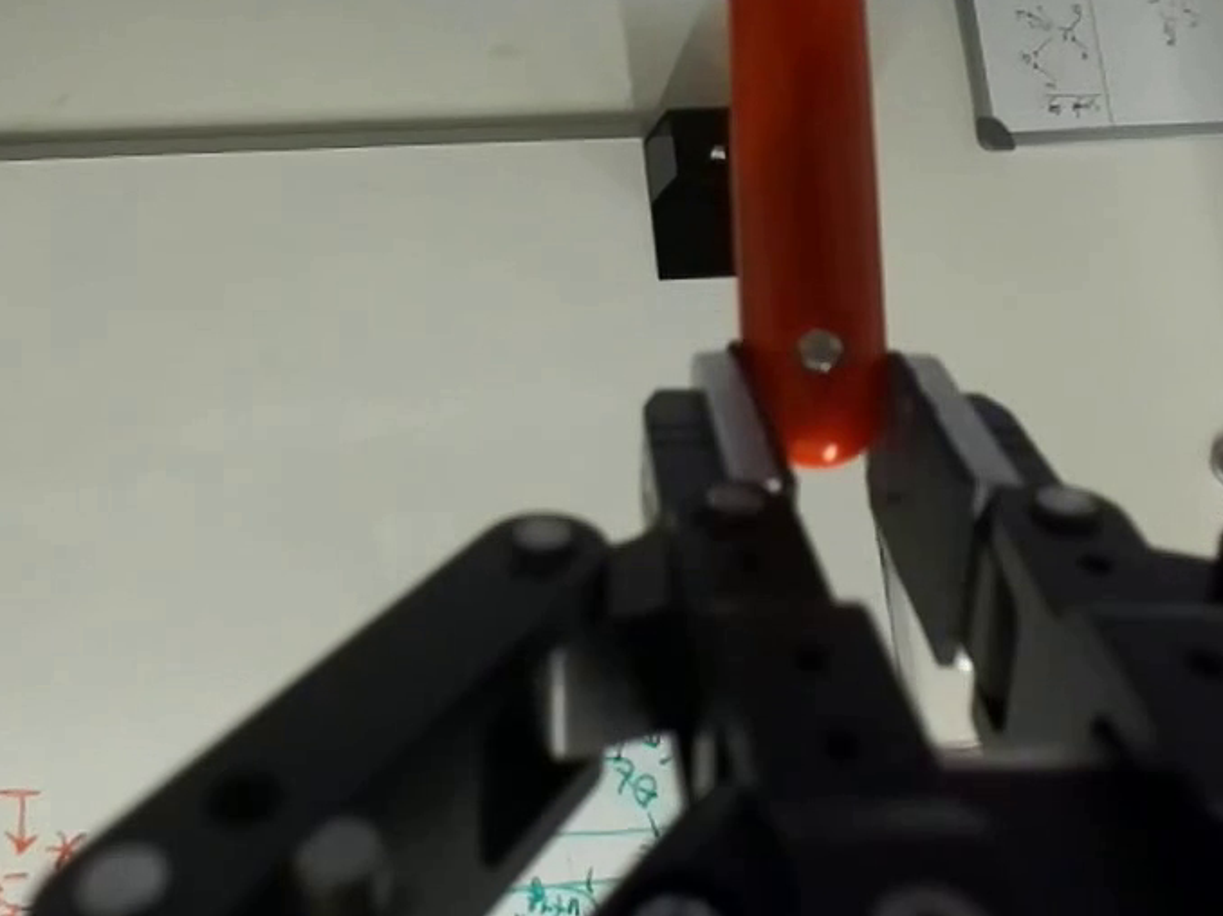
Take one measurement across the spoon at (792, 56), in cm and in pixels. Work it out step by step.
Real size ≈ 1.7 cm
Endpoints: (729, 60), (868, 53)
Size in the image = √((868 - 729)² + (60 - 53)²) = 139 px
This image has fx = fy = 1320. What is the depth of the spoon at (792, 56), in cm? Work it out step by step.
Distance = focal length · real size / size in the image = 1320 · 1.7 / 139 = 16.1 cm
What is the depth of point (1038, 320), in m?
1.40
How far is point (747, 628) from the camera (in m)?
0.10
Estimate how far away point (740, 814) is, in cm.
8.9
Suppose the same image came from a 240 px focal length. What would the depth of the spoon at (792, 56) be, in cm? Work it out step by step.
Distance = focal length · real size / size in the image = 240 · 1.7 / 139 = 2.9 cm
